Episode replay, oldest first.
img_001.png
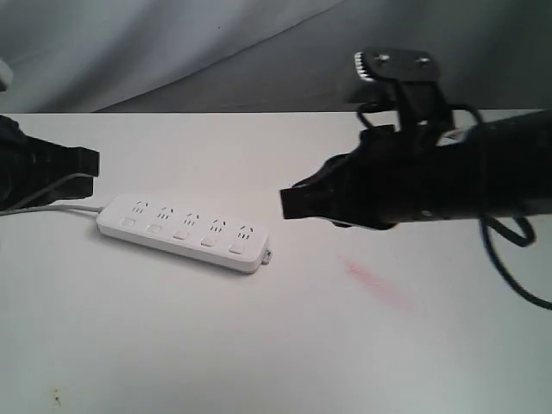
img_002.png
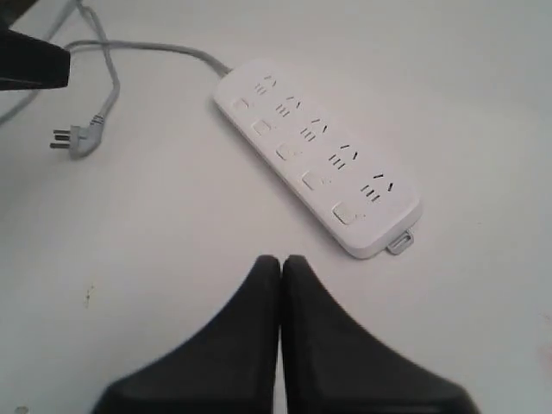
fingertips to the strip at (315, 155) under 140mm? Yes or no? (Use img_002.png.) no
